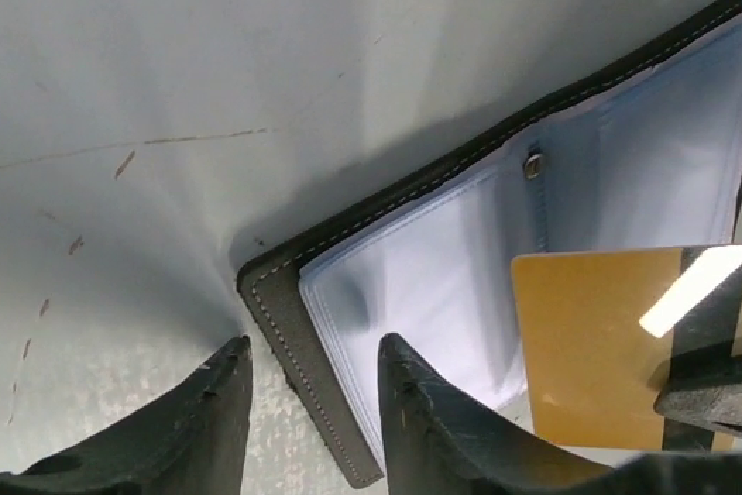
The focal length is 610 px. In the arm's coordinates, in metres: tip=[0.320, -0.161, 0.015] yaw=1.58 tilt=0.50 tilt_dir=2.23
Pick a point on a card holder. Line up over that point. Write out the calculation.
Card holder: at (268, 281)
Where the gripper would land: (303, 339)
Gap right in the image ≈ -0.007 m
Gap up in the image ≈ 0.018 m
Image right, in the arm's axes = (cos(yaw), sin(yaw)) = (cos(1.58), sin(1.58)) = (-0.009, 1.000)
Image up, in the arm's axes = (-sin(yaw), cos(yaw)) = (-1.000, -0.009)
Move = gap right * image right + gap up * image up = -0.007 * (-0.009, 1.000) + 0.018 * (-1.000, -0.009) = (-0.018, -0.007) m
Goal = tip + move = (0.320, -0.161) + (-0.018, -0.007) = (0.302, -0.168) m
Distance to move = sqrt((-0.018)^2 + (-0.007)^2) = 0.019 m
Already lined up (within 0.02 m)? 0.019 < 0.02, so yes
